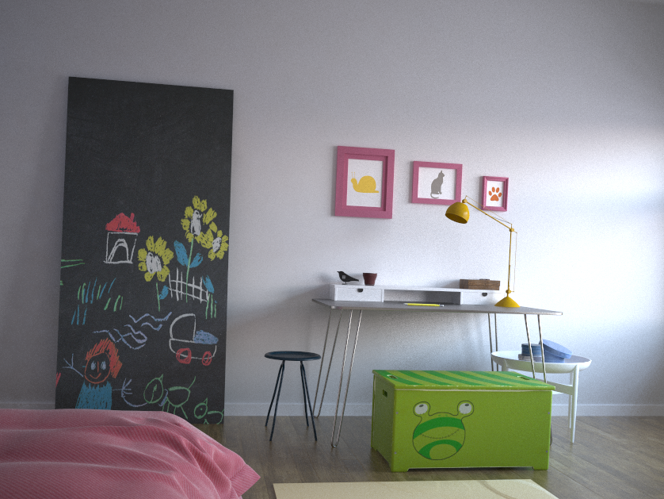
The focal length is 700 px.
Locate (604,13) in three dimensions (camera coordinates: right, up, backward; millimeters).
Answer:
(1838, 1579, -4820)

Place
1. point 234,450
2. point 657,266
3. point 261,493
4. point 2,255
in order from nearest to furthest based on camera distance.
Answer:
1. point 261,493
2. point 234,450
3. point 2,255
4. point 657,266

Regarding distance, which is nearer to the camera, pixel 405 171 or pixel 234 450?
pixel 234 450

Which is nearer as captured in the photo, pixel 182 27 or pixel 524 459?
pixel 524 459

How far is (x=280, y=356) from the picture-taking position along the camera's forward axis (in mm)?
3931

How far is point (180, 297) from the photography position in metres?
4.17

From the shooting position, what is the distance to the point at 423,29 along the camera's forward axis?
4.61 m

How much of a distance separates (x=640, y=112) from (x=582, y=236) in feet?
3.09

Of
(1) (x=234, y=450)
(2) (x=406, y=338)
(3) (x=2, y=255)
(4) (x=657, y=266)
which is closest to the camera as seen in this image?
(1) (x=234, y=450)

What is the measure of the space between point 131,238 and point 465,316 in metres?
2.17

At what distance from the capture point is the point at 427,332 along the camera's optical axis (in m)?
4.58

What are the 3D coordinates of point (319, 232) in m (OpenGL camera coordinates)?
(-0.08, 0.10, -4.48)

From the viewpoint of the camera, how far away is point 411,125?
459 cm

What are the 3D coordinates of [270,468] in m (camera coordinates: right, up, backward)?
(-0.29, -1.03, -3.24)

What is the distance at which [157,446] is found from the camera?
77.3 inches

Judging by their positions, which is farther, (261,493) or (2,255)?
(2,255)

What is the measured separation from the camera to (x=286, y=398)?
4421mm

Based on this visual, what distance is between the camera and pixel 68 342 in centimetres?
404

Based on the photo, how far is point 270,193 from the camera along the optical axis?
14.5ft

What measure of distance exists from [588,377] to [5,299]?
3.79m

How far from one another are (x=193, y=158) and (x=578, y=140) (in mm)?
2551

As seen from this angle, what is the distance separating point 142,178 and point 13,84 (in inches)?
35.8

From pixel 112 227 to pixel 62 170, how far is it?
462 millimetres
